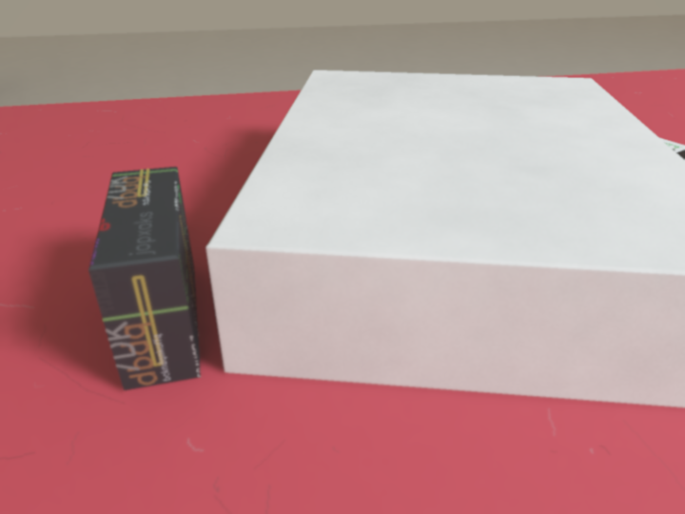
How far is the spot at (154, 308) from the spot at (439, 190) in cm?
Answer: 10.2 cm
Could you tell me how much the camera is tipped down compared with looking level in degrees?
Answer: 32°
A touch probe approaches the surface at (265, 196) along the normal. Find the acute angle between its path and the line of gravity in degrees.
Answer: 0°
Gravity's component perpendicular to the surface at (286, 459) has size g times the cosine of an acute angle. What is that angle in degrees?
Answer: 0°
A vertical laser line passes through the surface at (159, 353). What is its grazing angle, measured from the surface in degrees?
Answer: 0°
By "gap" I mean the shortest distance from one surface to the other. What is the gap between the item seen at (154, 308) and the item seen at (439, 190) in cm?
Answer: 0.8 cm
